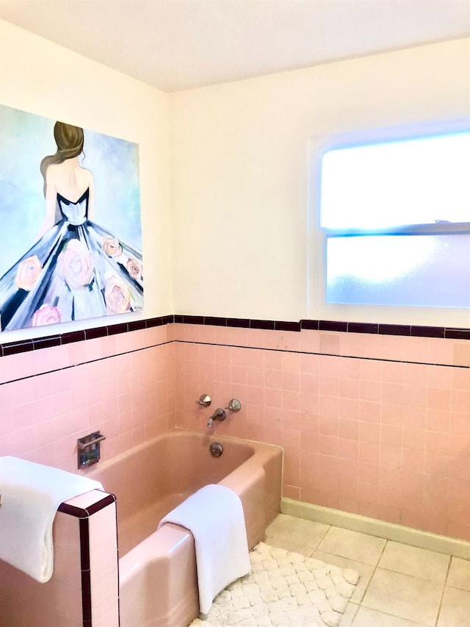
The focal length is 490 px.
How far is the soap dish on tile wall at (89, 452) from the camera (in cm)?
235.0
